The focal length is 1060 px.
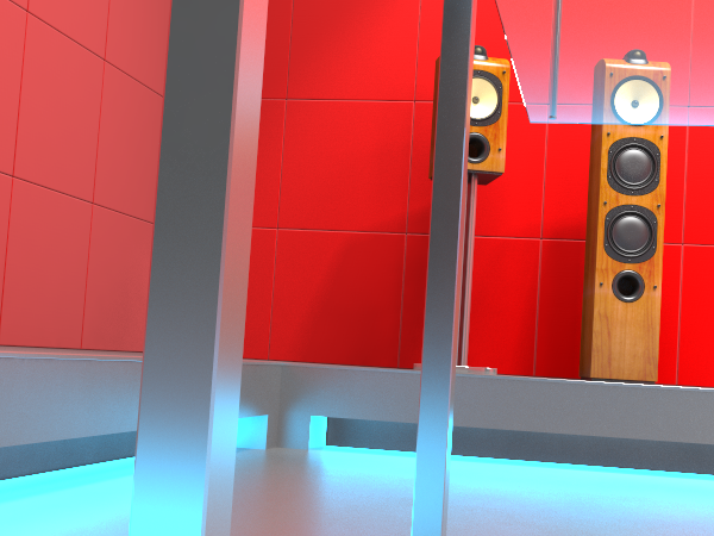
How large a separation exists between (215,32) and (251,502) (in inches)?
67.0

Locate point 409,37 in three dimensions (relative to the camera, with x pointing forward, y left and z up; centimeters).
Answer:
(399, -20, 87)

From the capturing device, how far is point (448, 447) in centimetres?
84

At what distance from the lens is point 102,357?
2040mm

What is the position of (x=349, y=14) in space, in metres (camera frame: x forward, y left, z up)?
(4.05, 0.03, 0.96)

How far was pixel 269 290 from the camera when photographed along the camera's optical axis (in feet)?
13.2

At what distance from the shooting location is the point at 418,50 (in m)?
3.98

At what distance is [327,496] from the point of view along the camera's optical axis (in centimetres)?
210

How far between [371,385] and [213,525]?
2.77 metres

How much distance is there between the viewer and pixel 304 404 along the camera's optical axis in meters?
3.13

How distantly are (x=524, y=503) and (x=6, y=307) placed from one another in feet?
5.77

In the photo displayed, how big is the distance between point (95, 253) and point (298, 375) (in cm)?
99

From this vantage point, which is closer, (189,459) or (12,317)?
(189,459)

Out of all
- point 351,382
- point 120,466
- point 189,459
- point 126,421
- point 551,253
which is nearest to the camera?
point 189,459

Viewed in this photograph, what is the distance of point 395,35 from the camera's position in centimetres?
401

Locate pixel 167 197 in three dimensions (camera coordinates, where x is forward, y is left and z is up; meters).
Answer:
(0.34, 0.06, 0.02)

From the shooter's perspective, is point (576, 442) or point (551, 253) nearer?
point (576, 442)

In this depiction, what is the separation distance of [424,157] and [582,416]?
4.42ft

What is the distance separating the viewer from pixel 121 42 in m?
3.84

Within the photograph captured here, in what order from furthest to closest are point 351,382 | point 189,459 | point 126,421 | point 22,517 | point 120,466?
1. point 351,382
2. point 120,466
3. point 126,421
4. point 22,517
5. point 189,459

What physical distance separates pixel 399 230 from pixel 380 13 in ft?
2.74

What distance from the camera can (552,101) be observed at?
2.58 feet

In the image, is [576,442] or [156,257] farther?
[576,442]
